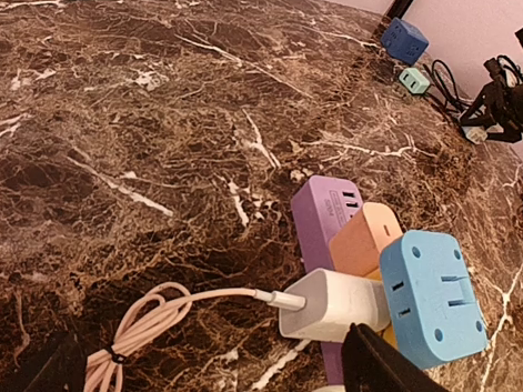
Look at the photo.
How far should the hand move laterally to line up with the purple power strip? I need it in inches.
right 3.3

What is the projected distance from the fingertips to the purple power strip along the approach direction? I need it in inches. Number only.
6.6

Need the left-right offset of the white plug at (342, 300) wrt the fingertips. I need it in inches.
right 2.3

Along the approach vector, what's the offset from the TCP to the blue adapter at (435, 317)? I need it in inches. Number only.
1.1

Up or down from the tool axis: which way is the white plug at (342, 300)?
down

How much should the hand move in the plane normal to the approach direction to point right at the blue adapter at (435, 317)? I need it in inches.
right 3.7, down 1.2

